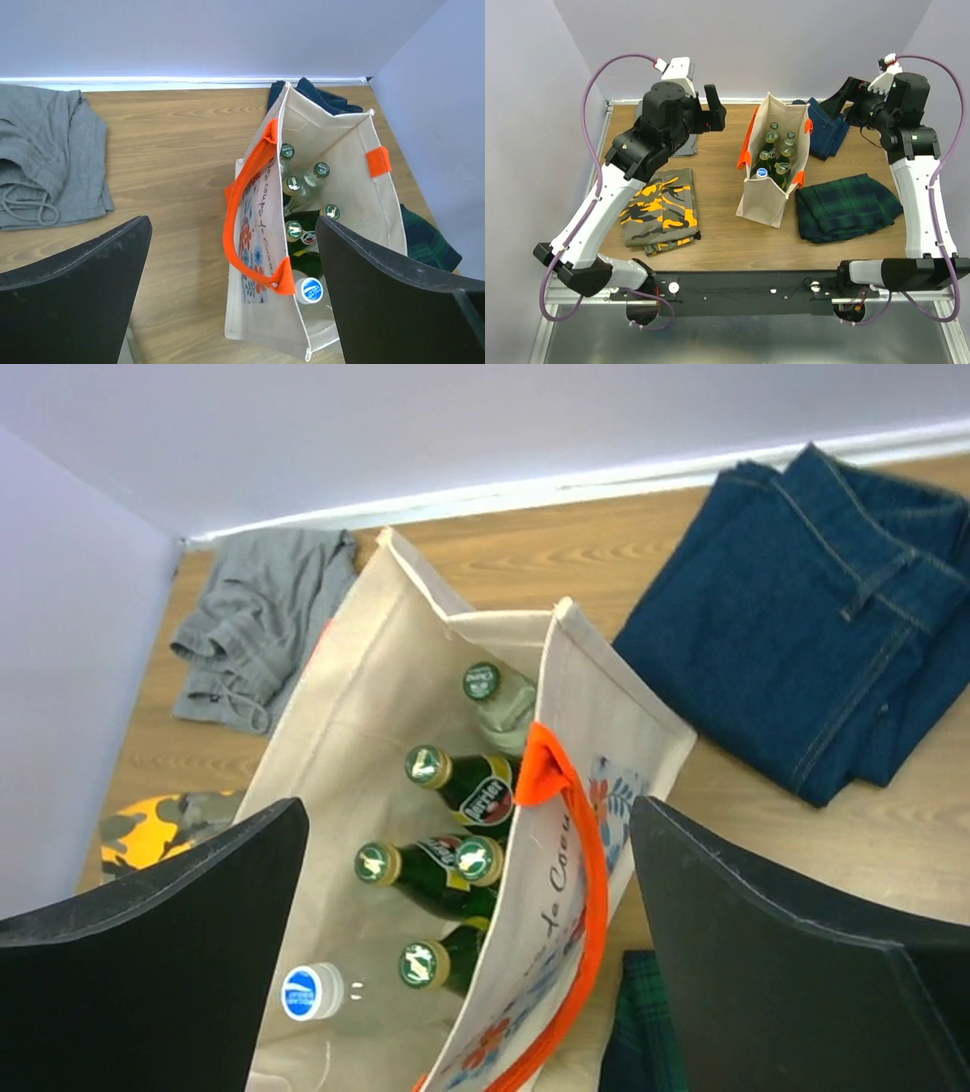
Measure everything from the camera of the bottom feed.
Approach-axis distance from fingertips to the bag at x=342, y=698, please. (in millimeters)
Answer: 171 millimeters
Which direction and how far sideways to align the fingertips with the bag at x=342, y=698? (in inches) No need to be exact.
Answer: 3 inches to the left
